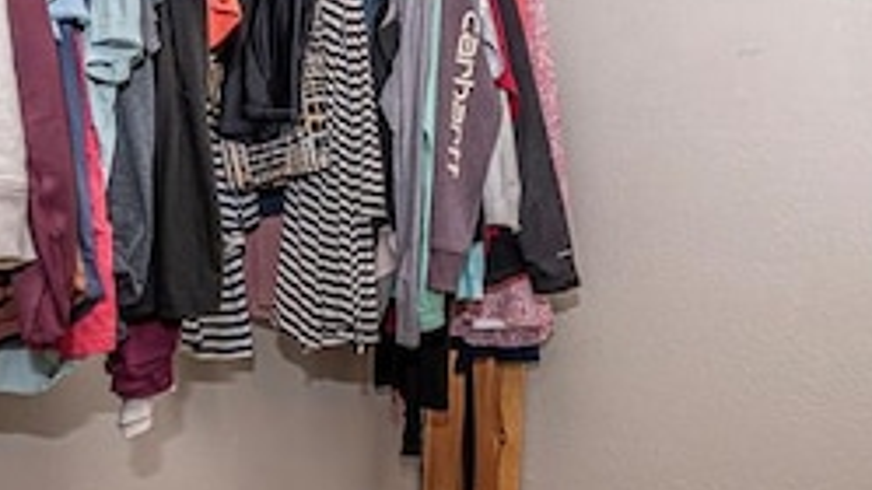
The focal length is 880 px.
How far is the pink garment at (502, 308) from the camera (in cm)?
199.3
